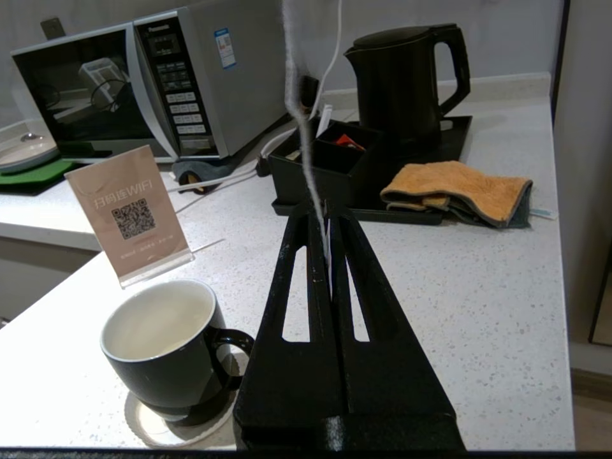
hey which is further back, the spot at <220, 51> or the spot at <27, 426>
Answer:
the spot at <220, 51>
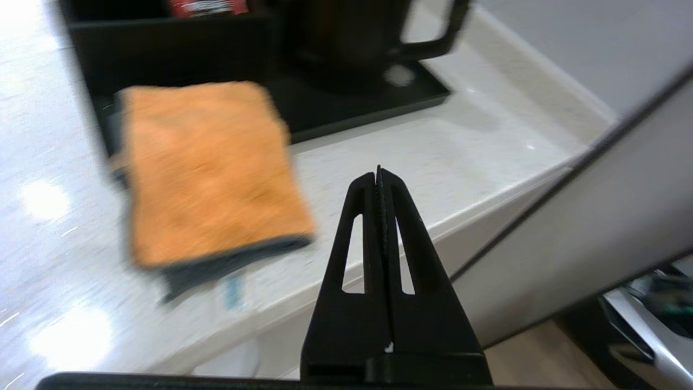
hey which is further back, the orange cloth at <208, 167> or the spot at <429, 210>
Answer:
the spot at <429, 210>
